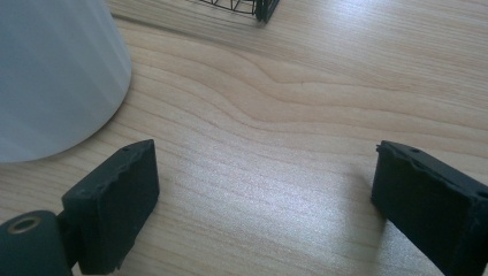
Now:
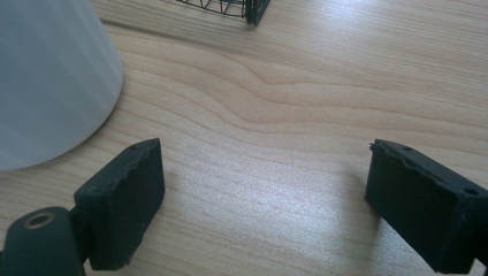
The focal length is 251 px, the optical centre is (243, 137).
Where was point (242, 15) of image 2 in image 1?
[252, 12]
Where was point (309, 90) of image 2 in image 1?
[318, 89]
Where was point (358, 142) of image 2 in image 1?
[367, 143]
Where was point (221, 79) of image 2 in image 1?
[230, 77]
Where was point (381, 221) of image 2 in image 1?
[389, 224]
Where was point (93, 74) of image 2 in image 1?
[103, 68]
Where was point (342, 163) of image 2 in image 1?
[350, 165]
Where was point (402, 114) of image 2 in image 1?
[413, 116]
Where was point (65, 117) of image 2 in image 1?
[73, 111]
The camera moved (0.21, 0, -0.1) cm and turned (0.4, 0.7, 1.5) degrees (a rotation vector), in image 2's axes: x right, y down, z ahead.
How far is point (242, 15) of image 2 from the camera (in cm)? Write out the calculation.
Same point in image 1: (252, 12)
Lens distortion: small
Corrected for the turn = (252, 12) rotated by (-0.4, -0.7, -1.5) degrees = (246, 14)
Parallax in x = 246 − 242 = 4 px, too small to triangulate
Depth ≈ 15.2 cm
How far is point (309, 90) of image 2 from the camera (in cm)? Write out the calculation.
Same point in image 1: (318, 89)
Lens distortion: small
Corrected for the turn = (318, 89) rotated by (-0.4, -0.7, -1.5) degrees = (313, 89)
Parallax in x = 313 − 309 = 4 px, too small to triangulate
Depth ≈ 12.7 cm
